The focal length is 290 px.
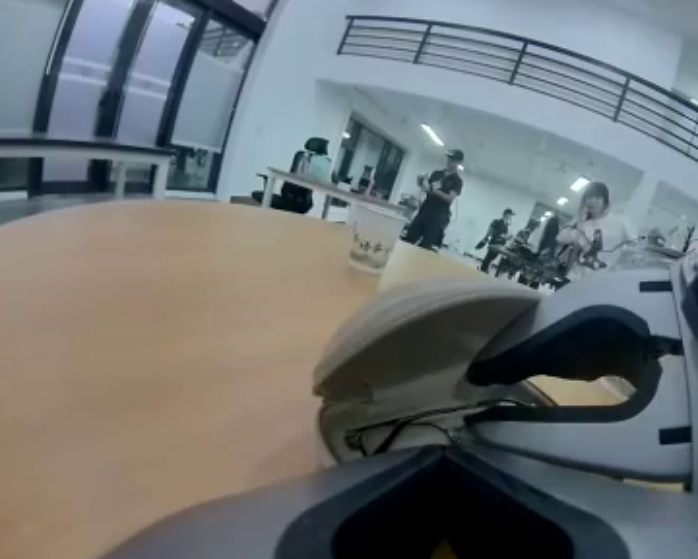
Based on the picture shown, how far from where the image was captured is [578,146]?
284.6 cm

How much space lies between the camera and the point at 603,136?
2572 millimetres

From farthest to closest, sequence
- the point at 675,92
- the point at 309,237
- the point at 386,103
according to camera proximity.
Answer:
the point at 386,103 > the point at 675,92 > the point at 309,237

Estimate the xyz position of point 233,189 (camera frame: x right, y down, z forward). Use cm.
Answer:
(-173.4, -131.9, 437.1)

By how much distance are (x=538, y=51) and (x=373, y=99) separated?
105.79 inches

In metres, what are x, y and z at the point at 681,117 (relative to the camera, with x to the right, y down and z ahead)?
(4.021, -2.281, 1.949)

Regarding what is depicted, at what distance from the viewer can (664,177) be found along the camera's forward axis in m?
2.197

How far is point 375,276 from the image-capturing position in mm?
424

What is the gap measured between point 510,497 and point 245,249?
386 millimetres

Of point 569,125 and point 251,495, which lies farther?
point 569,125

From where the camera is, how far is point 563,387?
0.766 feet

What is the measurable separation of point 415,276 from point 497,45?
450.7 centimetres

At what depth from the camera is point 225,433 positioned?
13.8cm

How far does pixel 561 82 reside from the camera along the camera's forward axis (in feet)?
9.060

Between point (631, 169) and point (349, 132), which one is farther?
point (349, 132)

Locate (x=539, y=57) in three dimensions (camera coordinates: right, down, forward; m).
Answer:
(2.293, -3.059, 2.830)

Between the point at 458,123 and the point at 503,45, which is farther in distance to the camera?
the point at 458,123

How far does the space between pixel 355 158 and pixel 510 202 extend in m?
2.988

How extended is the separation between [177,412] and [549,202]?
526.2cm

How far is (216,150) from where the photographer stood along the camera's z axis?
4223 mm

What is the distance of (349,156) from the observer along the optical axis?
5.538 meters

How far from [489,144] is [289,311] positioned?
5.100 metres

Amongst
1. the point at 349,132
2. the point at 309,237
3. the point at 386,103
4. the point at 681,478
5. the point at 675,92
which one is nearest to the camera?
the point at 681,478
